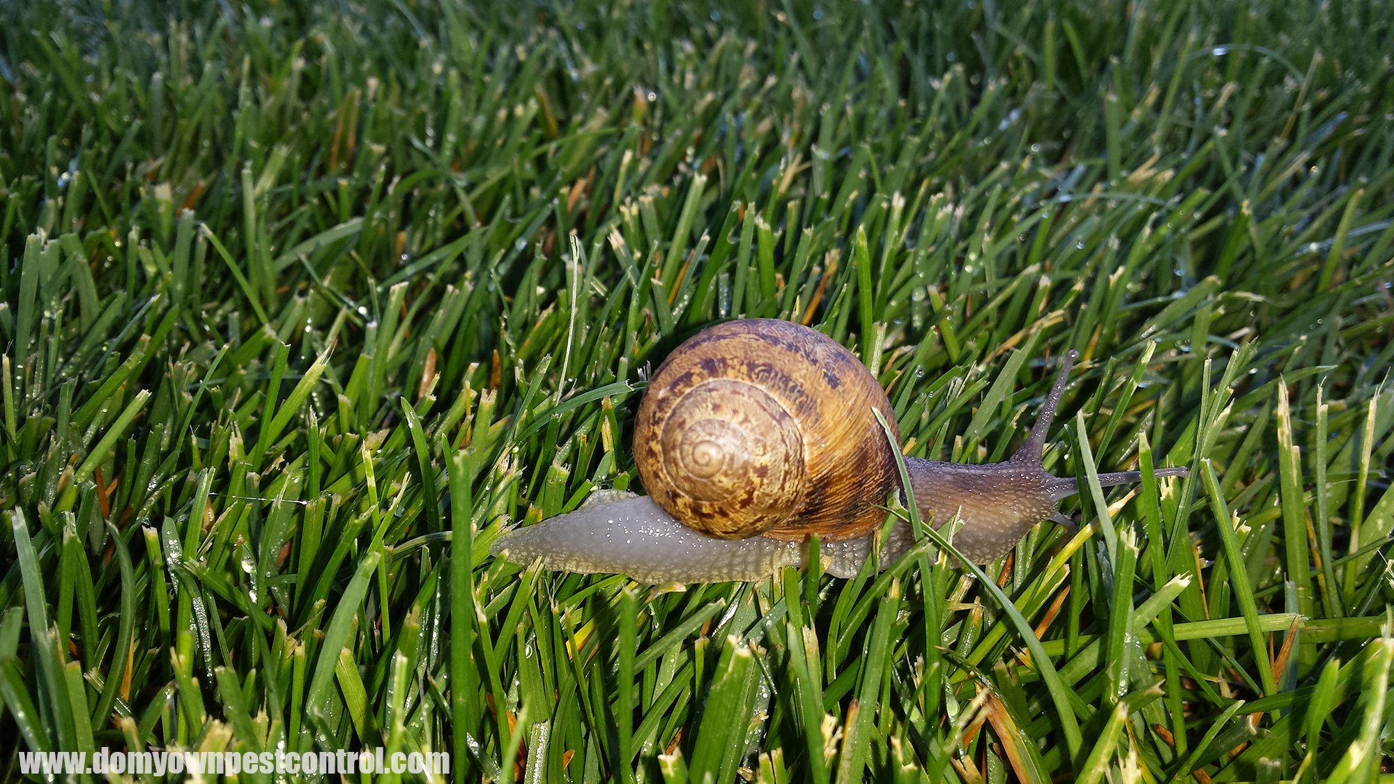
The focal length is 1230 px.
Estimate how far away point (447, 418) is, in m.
0.161
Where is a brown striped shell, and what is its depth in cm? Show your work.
Location: (765, 435)
Edges: (640, 405), (893, 466)
Size in the image = sqrt((893 - 640)**2 + (466 - 405)**2) = 260 px
True size ~ 3.1 cm
Depth = focal length * true size / size in the image = 1230 * 3.1 / 260 = 14.7 cm
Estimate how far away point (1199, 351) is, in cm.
17.8
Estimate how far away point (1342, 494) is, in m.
0.160
